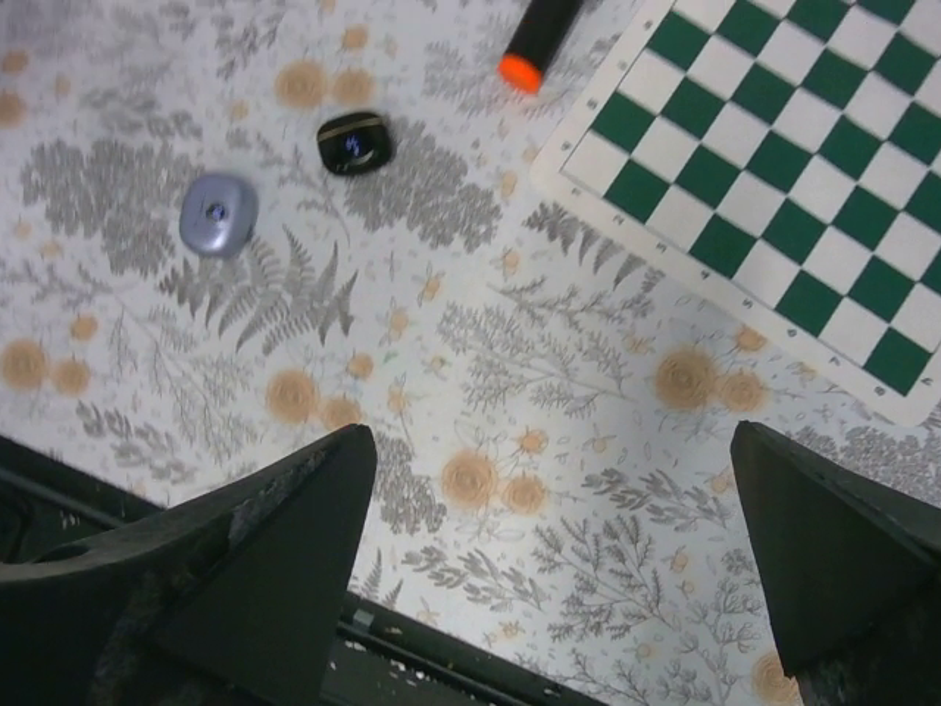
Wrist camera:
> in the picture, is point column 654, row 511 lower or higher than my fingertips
Lower.
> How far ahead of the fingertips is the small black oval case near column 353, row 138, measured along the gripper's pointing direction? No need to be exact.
0.33 meters.
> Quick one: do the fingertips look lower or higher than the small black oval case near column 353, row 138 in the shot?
Lower.
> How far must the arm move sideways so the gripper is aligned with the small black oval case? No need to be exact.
Left 0.15 meters.
